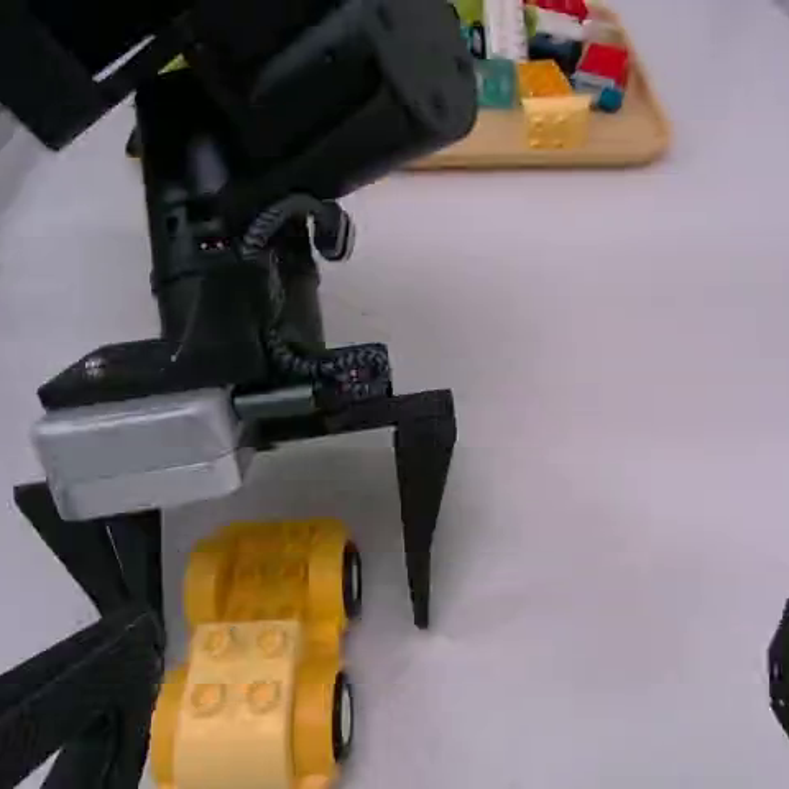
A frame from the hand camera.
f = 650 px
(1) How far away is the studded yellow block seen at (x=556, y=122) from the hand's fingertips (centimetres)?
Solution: 40.6 centimetres.
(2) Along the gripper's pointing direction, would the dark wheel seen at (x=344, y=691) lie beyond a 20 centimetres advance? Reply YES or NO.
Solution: NO.
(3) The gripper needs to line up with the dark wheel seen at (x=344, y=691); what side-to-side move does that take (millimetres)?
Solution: 42 millimetres to the left.
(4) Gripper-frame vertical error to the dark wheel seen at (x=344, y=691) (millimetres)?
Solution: 106 millimetres down.
